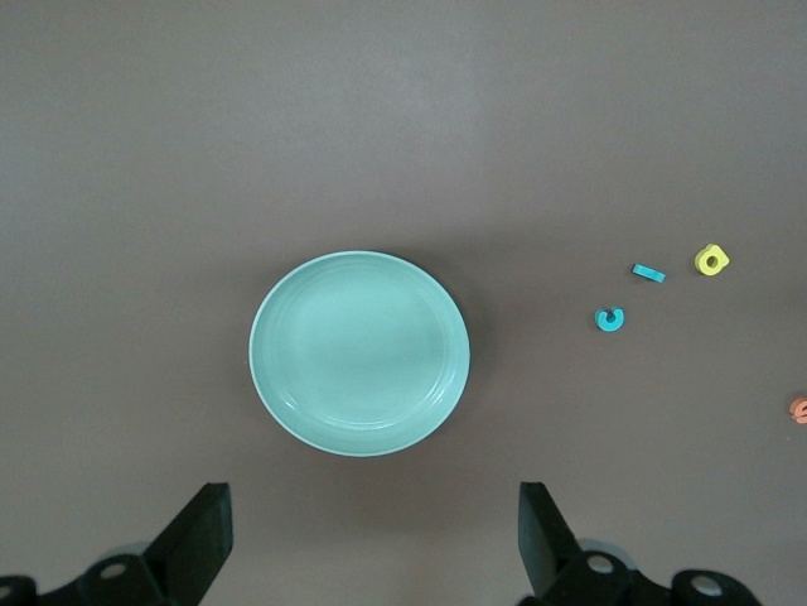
The gap between the jaw tips and the green plate near 359,352 is about 30.0 centimeters.
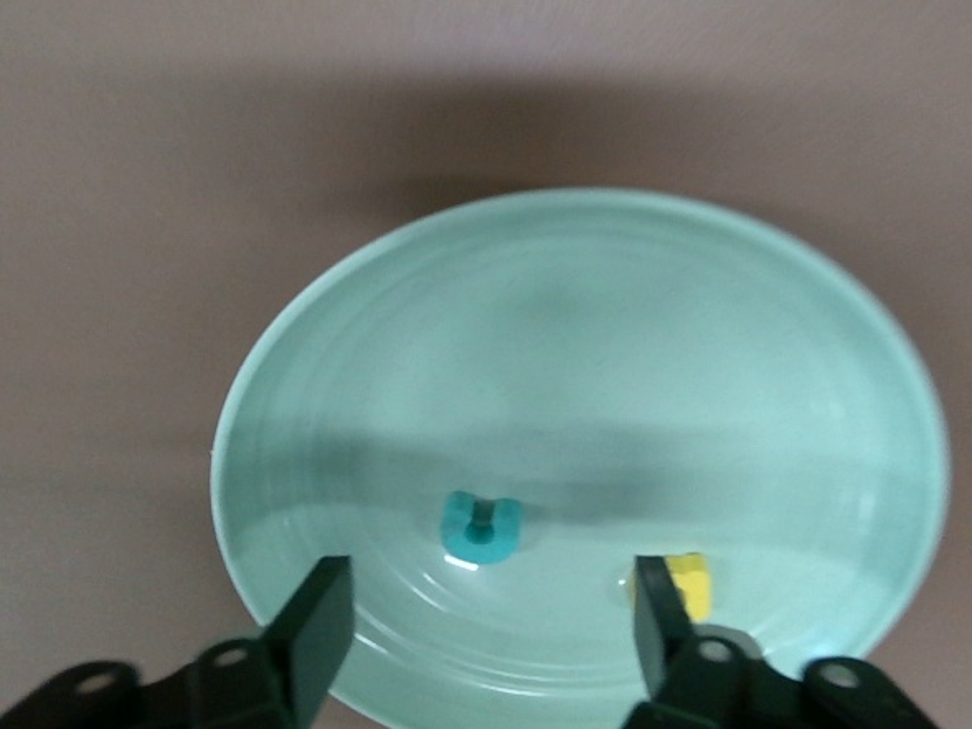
The gap between the jaw tips and the green plate near 580,333 is about 6.8 centimeters.
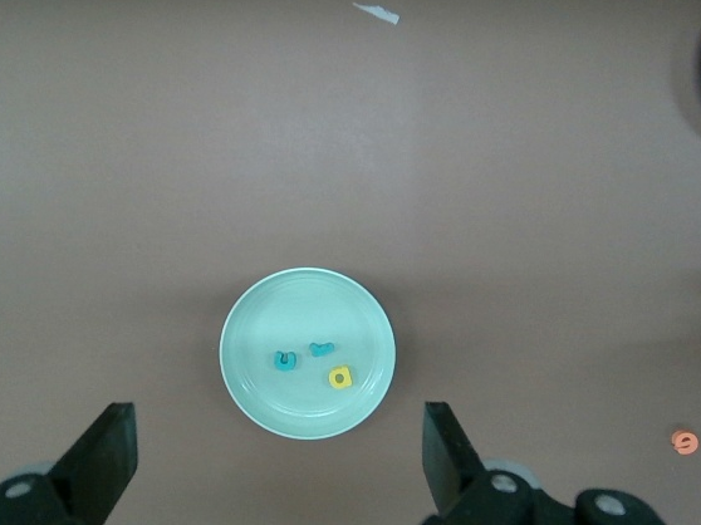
The gap between the jaw tips and the green plate near 245,310 is about 40.2 centimeters.
